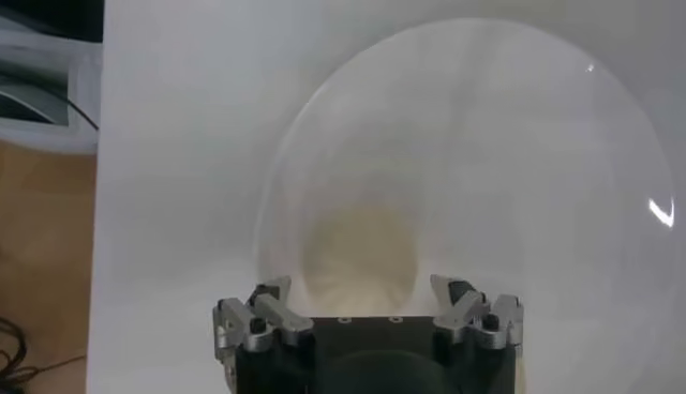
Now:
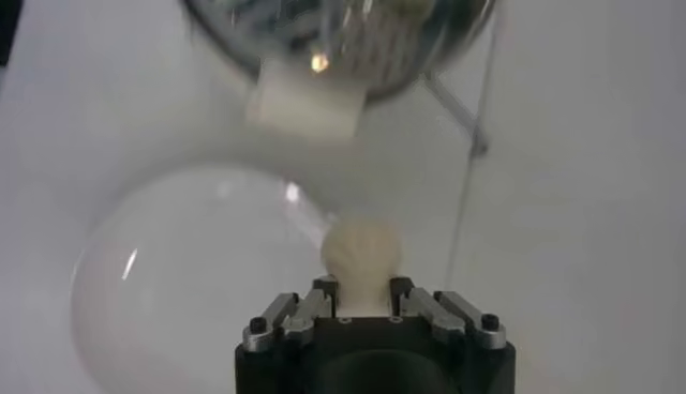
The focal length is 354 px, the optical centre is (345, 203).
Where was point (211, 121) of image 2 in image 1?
out of view
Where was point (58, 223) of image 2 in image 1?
[222, 161]
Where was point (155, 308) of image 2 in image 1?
[379, 288]
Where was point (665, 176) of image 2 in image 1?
out of view
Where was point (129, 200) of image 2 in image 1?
[319, 112]
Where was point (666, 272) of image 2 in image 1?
out of view
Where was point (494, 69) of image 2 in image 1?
out of view
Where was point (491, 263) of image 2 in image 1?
out of view
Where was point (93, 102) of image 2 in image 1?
out of view
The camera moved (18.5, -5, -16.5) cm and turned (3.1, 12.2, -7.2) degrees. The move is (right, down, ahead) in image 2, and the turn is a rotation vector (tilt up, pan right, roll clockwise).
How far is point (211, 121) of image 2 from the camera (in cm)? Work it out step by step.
Match in image 1: out of view, so can't triangulate
Depth ≈ 43.1 cm
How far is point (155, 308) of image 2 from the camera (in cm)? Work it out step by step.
Match in image 1: (379, 288)
Lens distortion: small
Without the rotation = (379, 288) rotated by (-3.1, -12.2, 7.2) degrees = (291, 308)
Shift in x = 291 - 155 = 136 px
Pixels from centre = 291 - 345 = -54 px
Depth = (focal length * move right - pixels from centre * move ahead) / shift = (354 * 18.5 - (-54) * (-16.5)) / 136 = (6549 - 891) / 136 = 5658 / 136 = 41.6 cm
